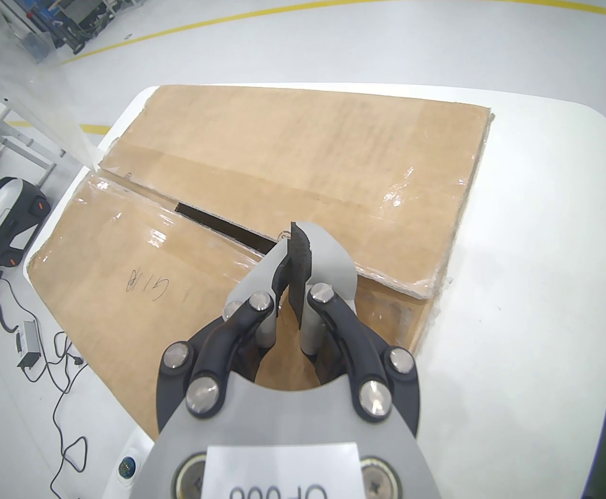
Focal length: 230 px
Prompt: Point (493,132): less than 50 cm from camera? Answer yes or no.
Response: yes

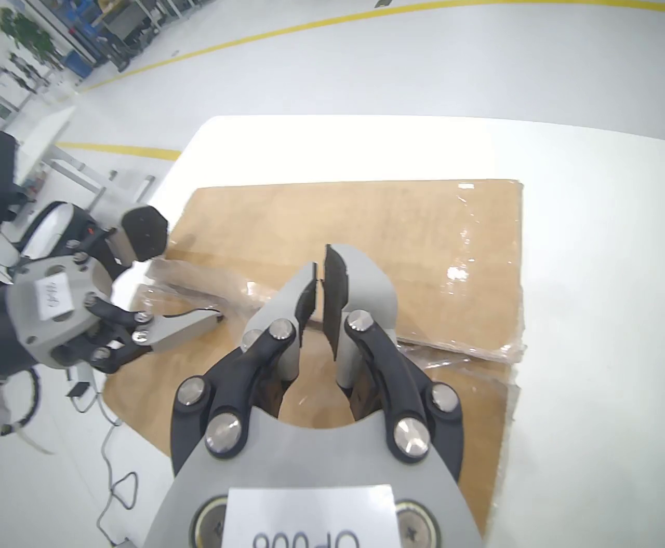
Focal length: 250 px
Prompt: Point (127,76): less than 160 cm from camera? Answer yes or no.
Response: no

